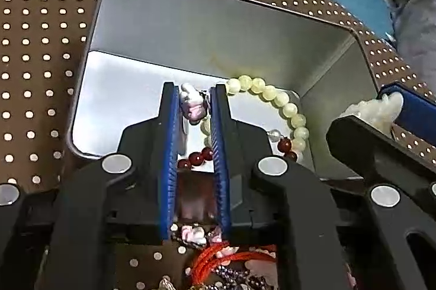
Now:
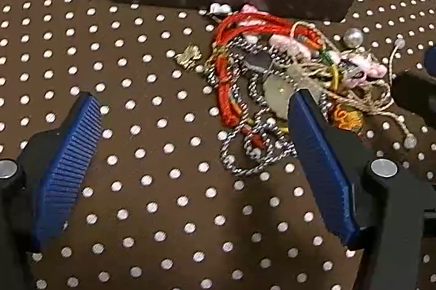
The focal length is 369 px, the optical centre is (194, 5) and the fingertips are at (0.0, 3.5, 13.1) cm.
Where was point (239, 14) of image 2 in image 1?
[216, 245]
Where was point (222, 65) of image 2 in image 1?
out of view
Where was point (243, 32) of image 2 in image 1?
[220, 263]
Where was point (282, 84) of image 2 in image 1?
out of view
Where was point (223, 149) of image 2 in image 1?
out of view
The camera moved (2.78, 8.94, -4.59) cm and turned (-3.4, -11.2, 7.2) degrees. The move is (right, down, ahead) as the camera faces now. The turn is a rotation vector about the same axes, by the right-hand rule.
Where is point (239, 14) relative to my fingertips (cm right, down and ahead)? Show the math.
Same point in image 1: (216, 245)
Lens distortion: too large to triangulate
Depth by eye: about 18.4 cm
Right of the camera = (x - centre x) * depth / focal length = (239 - 194) * 18.4 / 369 = 2.2 cm
Down from the camera = (y - centre y) * depth / focal length = (14 - 5) * 18.4 / 369 = 0.4 cm
Offset = (right, down, depth) - fingertips = (2.2, 0.4, 18.4) - (0.0, 3.5, 13.1) = (2.2, -3.1, 5.3) cm
Between the fingers? no
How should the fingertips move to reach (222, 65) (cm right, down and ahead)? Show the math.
Same point in image 1: out of view, so can't triangulate
Depth by eye: about 16.4 cm
Right of the camera = (x - centre x) * depth / focal length = (222 - 194) * 16.4 / 369 = 1.2 cm
Down from the camera = (y - centre y) * depth / focal length = (65 - 5) * 16.4 / 369 = 2.7 cm
Offset = (right, down, depth) - fingertips = (1.2, 2.7, 16.4) - (0.0, 3.5, 13.1) = (1.2, -0.8, 3.3) cm
Between the fingers? no
